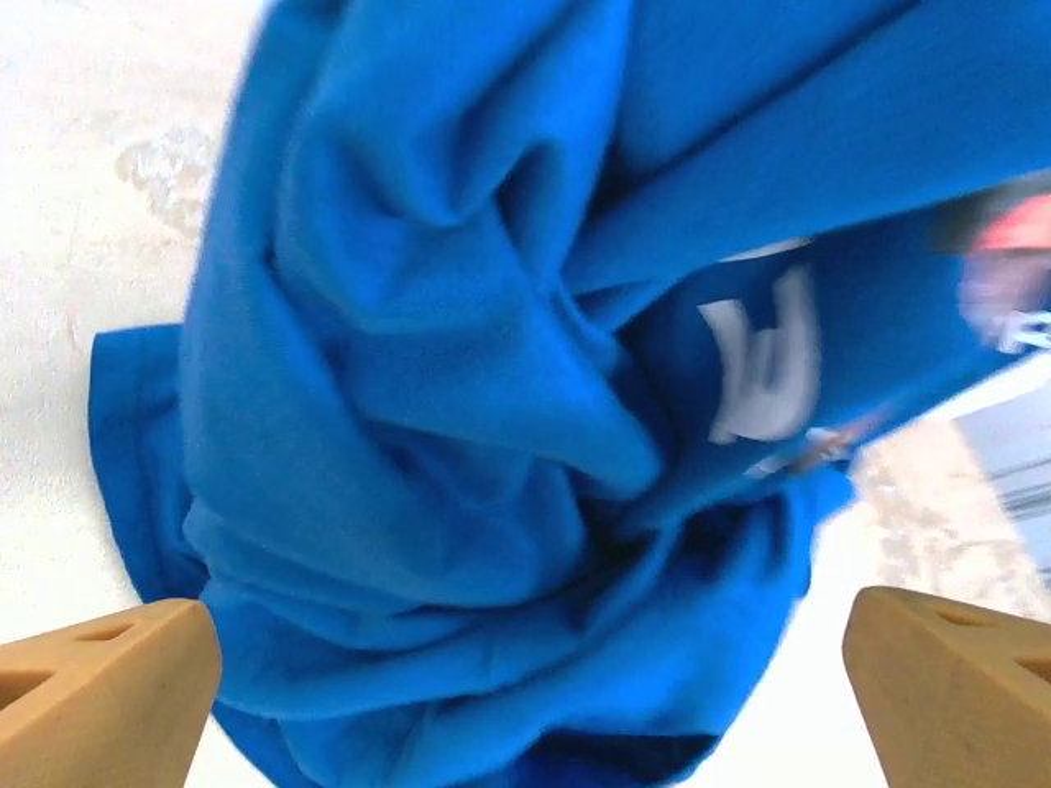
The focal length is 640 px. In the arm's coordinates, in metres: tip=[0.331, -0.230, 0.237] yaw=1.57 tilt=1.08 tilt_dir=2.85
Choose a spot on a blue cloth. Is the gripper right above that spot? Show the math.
Blue cloth: pixel (501, 258)
Going straight down, the gripper lands at: (282, 716)
Error right in the image ≈ -0.018 m, ignoring height (the point only appears right of the landing spot because of the viewpoint)
Error up in the image ≈ 0.043 m
Image right, in the arm's axes = (cos(yaw), sin(yaw)) = (cos(1.57), sin(1.57)) = (0.001, 1.000)
Image up, in the arm's axes = (-sin(yaw), cos(yaw)) = (-1.000, 0.001)
Move = error right · image right + error up · image up = -0.018 · (0.001, 1.000) + 0.043 · (-1.000, 0.001) = (-0.043, -0.018) m
New position = tip + move = (0.331, -0.230) + (-0.043, -0.018) = (0.288, -0.248) m
Distance to move = √((-0.043)² + (-0.018)²) = 0.047 m
Lined up (within 0.02 m)? 0.047 ≥ 0.02, so no
